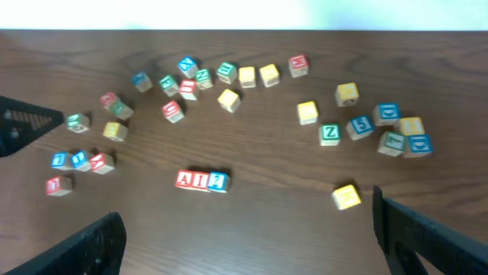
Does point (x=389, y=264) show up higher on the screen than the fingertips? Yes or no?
No
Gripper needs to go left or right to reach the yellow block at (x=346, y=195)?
Right
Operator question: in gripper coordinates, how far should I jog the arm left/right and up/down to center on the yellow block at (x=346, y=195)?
Right by 6 inches, down by 7 inches
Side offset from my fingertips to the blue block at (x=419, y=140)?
Right by 11 inches
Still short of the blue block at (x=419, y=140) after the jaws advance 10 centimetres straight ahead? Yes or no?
Yes
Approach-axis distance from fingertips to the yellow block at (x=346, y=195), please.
10 inches
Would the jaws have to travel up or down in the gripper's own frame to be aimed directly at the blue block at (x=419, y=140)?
Down
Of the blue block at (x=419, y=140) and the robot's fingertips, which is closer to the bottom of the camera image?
The robot's fingertips
